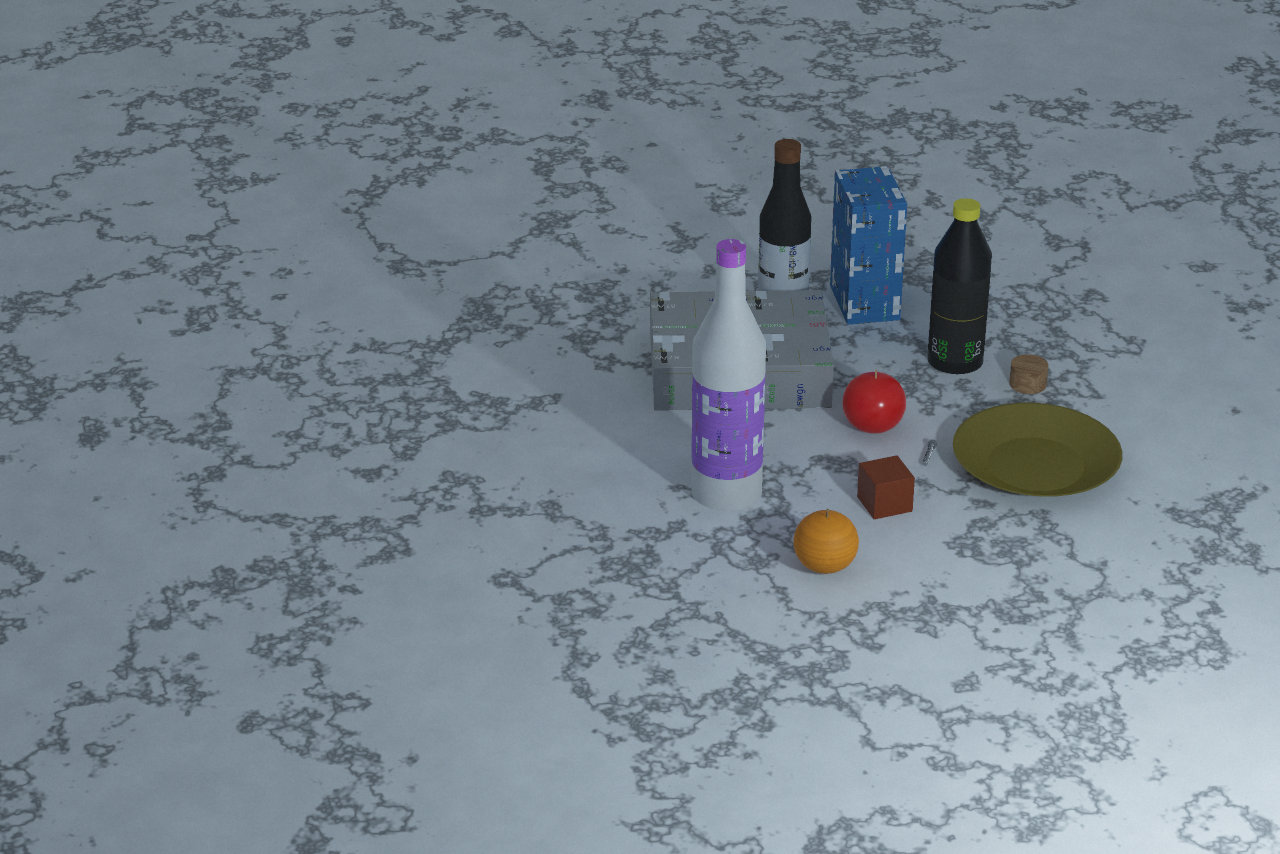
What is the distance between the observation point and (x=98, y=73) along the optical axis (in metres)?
3.68

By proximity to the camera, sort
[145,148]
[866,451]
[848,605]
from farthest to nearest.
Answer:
[145,148] > [866,451] > [848,605]

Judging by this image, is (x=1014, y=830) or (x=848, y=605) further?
(x=848, y=605)

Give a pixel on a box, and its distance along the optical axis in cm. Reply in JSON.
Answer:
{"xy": [868, 245], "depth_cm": 304.8}

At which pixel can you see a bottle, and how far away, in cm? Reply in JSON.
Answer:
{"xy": [728, 392], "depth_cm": 270.4}

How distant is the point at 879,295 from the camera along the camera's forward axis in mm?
3088

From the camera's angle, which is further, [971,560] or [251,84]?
[251,84]

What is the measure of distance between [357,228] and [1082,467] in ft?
3.27

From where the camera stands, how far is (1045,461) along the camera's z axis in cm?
285.6

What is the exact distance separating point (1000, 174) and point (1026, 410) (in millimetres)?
597

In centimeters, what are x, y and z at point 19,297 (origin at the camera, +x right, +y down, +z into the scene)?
(-74.9, -15.6, 316.2)

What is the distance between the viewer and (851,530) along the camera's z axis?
2.67 m

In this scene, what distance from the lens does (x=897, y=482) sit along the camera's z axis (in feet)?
9.04

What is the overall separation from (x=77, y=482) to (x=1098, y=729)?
1.12m

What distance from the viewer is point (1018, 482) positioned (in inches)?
111.12

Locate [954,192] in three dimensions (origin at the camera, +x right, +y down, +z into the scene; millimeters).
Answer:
(405, -302, 3378)

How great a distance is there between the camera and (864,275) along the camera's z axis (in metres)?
3.07

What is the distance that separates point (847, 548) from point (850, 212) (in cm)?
52.5

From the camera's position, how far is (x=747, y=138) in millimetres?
3506
